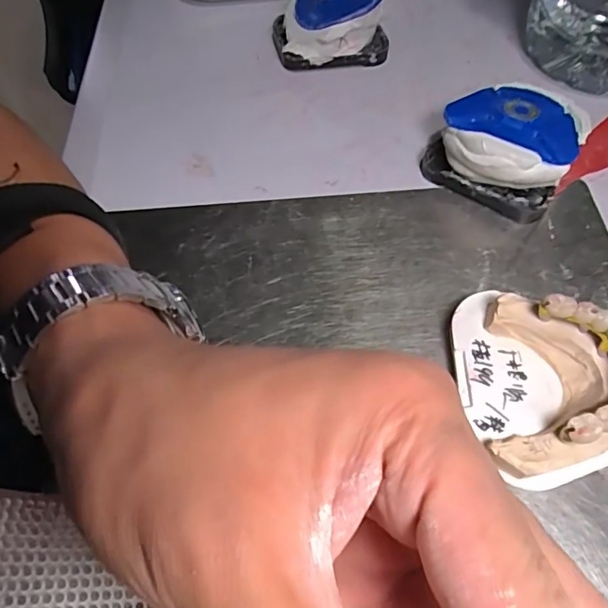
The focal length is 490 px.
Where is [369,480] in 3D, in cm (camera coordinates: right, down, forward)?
(1.2, 3.2, 9.0)

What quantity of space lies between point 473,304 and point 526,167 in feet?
0.230

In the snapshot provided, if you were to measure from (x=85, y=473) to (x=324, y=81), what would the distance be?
11.15 inches

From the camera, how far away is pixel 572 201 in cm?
25.4

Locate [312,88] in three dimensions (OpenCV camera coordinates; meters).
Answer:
(0.006, -0.137, 0.310)

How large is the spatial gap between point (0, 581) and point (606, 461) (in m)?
0.200

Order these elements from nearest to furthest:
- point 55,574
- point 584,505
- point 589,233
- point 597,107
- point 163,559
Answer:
point 163,559, point 55,574, point 584,505, point 589,233, point 597,107

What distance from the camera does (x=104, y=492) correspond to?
93 mm

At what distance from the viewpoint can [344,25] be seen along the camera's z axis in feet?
0.948

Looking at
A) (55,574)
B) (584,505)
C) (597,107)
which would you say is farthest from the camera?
(597,107)

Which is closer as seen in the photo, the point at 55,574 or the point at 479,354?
the point at 55,574

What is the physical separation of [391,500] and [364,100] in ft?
0.884

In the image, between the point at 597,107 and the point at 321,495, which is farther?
the point at 597,107

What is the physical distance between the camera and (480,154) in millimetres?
232

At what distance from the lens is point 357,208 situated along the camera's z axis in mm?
259

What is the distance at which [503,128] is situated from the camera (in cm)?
24.2

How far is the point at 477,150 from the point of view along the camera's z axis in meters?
0.233

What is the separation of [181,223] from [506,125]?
0.562 ft

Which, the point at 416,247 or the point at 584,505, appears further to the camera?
the point at 416,247

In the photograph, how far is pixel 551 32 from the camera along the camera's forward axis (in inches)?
11.71

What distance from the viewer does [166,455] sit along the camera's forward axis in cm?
9.0

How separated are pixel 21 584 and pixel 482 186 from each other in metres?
0.246

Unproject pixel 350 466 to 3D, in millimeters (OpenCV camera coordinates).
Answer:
(8, 30, 91)
